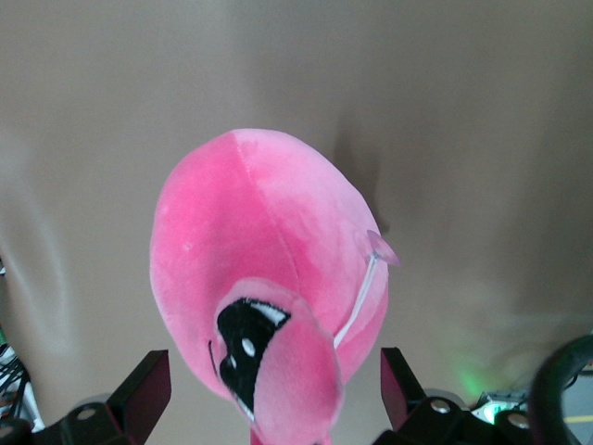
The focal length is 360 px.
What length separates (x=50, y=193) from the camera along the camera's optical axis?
0.52 m

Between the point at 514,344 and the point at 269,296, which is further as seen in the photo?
the point at 514,344

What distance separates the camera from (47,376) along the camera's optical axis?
0.68 metres

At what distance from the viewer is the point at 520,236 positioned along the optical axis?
654mm

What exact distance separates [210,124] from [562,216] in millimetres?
630

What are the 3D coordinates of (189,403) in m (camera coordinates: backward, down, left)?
(-0.733, 0.370, 0.225)

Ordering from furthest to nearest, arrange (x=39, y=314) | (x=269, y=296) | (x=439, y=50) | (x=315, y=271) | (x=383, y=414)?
(x=383, y=414)
(x=39, y=314)
(x=439, y=50)
(x=315, y=271)
(x=269, y=296)

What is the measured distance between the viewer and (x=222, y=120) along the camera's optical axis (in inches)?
19.63

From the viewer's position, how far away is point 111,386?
2.334 feet

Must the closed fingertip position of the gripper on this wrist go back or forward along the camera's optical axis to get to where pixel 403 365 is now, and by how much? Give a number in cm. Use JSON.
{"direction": "back", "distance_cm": 3.2}

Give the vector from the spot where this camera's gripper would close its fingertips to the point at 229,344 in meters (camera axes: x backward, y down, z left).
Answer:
(-0.016, 0.001, 0.024)

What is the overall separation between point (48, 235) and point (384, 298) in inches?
20.85

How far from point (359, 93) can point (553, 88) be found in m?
0.30

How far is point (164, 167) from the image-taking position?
52.0 cm

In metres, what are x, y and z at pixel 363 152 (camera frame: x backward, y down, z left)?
(-0.544, -0.108, -0.098)

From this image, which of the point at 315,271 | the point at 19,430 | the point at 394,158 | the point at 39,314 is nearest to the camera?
the point at 19,430

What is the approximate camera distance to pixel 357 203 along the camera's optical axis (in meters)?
0.27

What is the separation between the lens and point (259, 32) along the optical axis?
0.45 meters

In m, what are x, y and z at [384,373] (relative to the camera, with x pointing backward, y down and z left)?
(-0.144, 0.060, -0.034)

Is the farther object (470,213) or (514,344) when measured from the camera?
(514,344)

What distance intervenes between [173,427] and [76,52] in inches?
28.60

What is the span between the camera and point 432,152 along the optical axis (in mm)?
557

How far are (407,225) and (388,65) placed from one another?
0.26 meters

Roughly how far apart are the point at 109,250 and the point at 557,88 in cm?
73.3

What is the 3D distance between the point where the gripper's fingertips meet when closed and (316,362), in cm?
1.9

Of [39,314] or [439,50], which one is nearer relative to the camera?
[439,50]

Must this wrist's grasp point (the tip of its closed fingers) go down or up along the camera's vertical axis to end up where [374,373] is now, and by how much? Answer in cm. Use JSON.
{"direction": "down", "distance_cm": 23.7}
